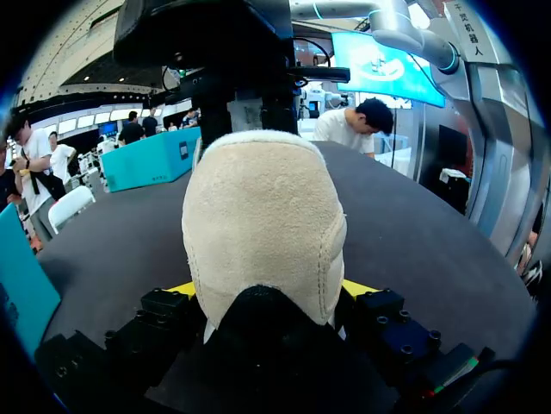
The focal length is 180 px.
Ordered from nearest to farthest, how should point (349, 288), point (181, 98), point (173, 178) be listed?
point (349, 288)
point (181, 98)
point (173, 178)

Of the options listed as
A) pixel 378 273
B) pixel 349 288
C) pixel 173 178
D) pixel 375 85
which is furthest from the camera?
pixel 375 85

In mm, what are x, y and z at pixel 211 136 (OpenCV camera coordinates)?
(-52, -62, 136)

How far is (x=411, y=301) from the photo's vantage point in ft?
0.356

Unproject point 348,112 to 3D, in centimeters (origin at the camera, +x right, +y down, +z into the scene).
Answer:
(48.0, -63.6, 98.3)

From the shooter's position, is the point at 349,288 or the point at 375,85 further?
the point at 375,85

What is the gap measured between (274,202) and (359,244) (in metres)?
0.164

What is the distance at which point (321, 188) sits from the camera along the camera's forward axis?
0.212ft

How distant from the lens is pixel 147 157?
0.403 meters

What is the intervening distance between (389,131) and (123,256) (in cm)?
126.8

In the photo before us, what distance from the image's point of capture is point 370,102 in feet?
2.717

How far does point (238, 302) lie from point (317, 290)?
0.095ft

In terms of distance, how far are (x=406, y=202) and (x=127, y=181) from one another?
724mm

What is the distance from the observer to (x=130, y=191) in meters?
0.419

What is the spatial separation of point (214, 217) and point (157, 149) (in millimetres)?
476

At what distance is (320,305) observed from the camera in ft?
0.209

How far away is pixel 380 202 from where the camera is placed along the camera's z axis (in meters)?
0.273

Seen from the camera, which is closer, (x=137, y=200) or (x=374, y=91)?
(x=137, y=200)

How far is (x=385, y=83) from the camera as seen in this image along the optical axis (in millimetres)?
1040

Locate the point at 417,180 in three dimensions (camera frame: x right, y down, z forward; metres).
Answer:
(1.424, -0.301, 1.368)

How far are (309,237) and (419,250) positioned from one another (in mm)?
192

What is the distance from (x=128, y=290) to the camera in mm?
130

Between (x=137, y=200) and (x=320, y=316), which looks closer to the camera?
(x=320, y=316)
